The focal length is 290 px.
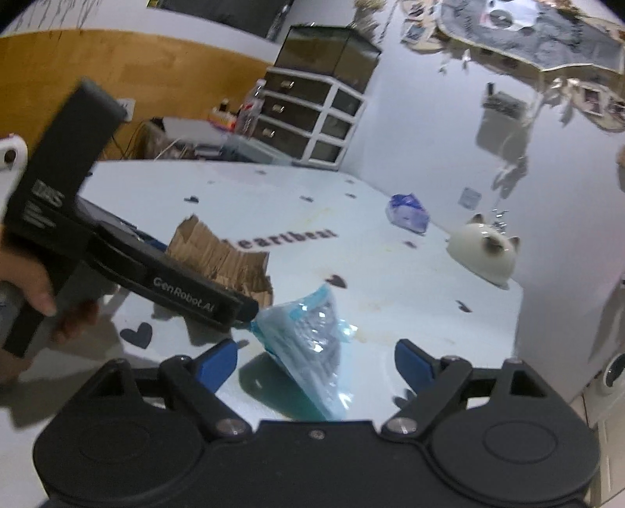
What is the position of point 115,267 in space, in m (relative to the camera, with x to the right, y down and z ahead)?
(-0.096, -0.002, 0.113)

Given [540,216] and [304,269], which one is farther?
[540,216]

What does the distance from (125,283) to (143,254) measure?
0.02 meters

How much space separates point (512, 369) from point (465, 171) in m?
0.83

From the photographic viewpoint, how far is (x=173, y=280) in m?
0.13

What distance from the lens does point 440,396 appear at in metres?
0.07

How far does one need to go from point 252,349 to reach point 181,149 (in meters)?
0.77

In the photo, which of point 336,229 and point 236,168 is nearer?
point 336,229

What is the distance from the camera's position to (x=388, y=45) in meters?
0.79

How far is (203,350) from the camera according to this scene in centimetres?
20.4

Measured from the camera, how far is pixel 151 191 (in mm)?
391

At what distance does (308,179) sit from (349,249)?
373 millimetres

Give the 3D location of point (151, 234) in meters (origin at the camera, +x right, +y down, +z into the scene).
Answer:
(-0.198, -0.044, 0.301)

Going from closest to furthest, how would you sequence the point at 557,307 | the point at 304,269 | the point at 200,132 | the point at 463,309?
the point at 304,269 → the point at 463,309 → the point at 557,307 → the point at 200,132

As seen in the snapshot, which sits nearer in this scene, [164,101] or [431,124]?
[431,124]

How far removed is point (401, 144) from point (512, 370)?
0.93 metres

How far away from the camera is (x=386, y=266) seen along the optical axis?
1.480ft

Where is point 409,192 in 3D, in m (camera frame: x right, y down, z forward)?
(0.290, -0.255, 0.880)

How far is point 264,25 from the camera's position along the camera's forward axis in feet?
3.25

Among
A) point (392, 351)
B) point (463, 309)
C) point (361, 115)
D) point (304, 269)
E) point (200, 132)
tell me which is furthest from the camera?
point (361, 115)

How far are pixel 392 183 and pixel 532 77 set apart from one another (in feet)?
1.98

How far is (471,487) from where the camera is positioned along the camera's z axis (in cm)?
3.5

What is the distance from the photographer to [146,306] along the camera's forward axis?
0.21m
